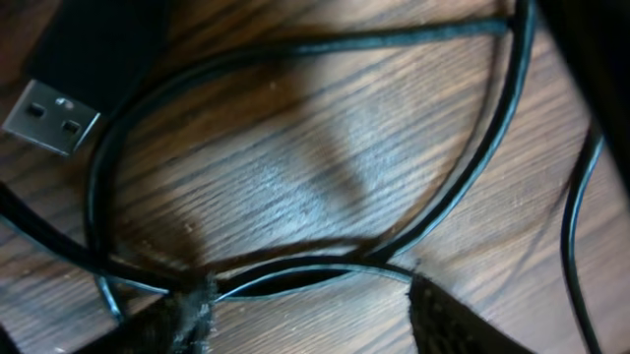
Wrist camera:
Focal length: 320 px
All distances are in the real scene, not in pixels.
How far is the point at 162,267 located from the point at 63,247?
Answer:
They're about 2.6 cm apart.
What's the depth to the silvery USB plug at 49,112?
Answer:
It's 6.3 cm away.
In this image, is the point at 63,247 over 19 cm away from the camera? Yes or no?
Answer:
No
